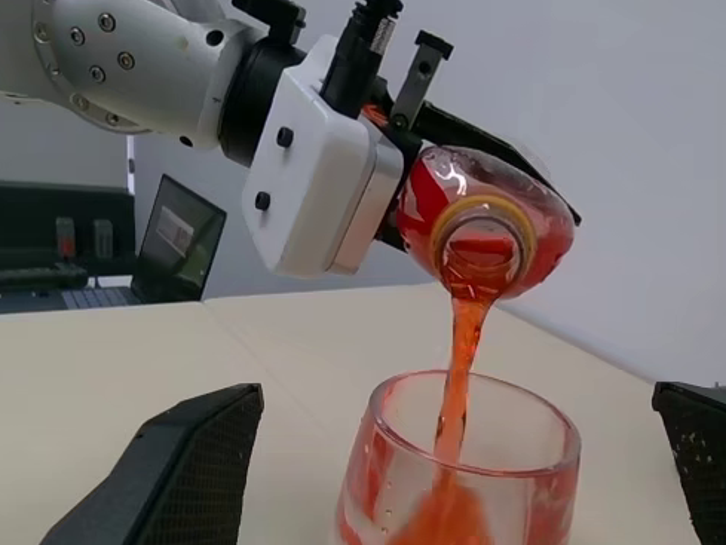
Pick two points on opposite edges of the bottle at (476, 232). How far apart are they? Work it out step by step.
Real span ≈ 4.0 cm
Edges: (446, 285), (514, 168)
Span in pixels = √((514 - 446)² + (285 - 168)²) = 135 px
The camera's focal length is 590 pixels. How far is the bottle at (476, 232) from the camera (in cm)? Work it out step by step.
Depth = focal length × real span / span in pixels = 590 × 4.0 / 135 = 17.5 cm
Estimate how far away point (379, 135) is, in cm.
16.8
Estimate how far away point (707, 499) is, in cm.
8.6
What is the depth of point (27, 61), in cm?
20.7
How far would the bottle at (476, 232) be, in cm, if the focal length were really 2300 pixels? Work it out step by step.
Depth = focal length × real span / span in pixels = 2300 × 4.0 / 135 = 68.1 cm
